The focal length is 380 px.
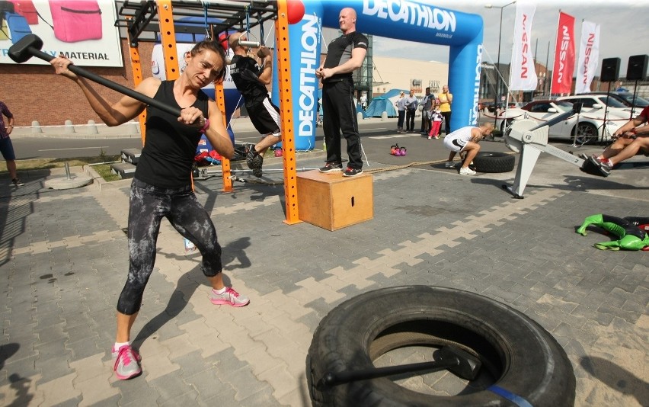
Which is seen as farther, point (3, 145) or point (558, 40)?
point (558, 40)

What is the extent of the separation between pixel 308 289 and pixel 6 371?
2126 millimetres

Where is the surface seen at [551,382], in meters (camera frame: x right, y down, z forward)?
(1.09, 0.85, 1.80)

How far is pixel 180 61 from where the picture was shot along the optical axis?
8.20 m

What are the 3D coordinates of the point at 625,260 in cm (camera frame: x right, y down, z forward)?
(300, 56, 374)

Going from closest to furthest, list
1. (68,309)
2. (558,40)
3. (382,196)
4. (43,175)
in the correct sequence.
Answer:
1. (68,309)
2. (382,196)
3. (43,175)
4. (558,40)

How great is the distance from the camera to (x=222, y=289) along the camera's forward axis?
3.09 metres

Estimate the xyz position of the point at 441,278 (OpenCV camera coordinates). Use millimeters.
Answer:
(1076, 690, 3459)

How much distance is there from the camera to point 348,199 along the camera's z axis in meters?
4.93

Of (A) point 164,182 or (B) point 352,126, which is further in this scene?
(B) point 352,126

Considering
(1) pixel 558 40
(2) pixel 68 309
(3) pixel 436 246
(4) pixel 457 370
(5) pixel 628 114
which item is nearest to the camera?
(4) pixel 457 370

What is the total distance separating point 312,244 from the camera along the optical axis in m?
4.41

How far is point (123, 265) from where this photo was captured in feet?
13.1

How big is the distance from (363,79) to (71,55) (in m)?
28.5

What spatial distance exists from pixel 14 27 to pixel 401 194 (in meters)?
27.5

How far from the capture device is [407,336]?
2.59 metres

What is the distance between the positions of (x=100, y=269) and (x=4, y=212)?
142 inches

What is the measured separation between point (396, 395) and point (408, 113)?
1839cm

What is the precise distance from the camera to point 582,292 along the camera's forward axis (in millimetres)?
3152

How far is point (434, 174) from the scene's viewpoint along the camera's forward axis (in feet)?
26.8

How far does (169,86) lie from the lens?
8.24 feet

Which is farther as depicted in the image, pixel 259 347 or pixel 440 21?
pixel 440 21

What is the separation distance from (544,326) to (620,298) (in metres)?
0.92
